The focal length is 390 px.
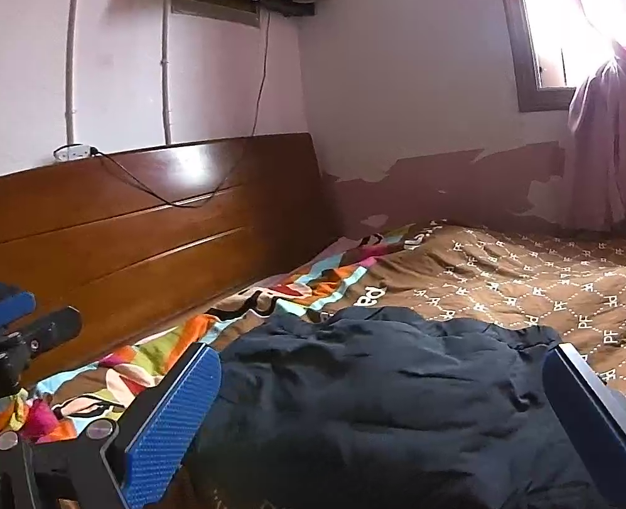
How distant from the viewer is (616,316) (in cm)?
51.6

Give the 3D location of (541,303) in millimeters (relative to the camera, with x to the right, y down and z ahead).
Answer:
(436, 101, 647)

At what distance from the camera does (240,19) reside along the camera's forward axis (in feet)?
4.180

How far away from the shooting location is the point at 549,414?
1.075ft

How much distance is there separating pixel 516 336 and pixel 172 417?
0.490 m

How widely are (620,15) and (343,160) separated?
48.36 inches

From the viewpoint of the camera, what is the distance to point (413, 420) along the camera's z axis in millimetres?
334

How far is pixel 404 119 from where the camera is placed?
1.379 meters

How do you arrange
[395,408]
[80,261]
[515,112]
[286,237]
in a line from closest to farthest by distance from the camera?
1. [395,408]
2. [80,261]
3. [515,112]
4. [286,237]

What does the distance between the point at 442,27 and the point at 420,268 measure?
90.2 cm

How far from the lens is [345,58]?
4.738ft

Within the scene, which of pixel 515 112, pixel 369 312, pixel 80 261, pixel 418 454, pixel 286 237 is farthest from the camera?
pixel 286 237

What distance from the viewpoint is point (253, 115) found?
1.376 metres

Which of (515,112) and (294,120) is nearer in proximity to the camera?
(515,112)

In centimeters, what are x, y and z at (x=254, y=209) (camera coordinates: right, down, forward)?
(-20.1, -15.0, 130.1)

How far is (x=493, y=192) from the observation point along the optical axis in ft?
4.115

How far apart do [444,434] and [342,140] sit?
1403mm

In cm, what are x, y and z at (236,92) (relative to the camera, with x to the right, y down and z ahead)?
(-29.6, -57.9, 130.1)

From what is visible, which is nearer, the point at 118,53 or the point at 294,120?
the point at 118,53

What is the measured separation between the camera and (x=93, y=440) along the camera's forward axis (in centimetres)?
7.3

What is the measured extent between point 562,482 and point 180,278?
101.3 cm

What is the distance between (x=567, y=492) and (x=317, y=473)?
0.231 meters

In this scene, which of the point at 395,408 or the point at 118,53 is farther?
the point at 118,53
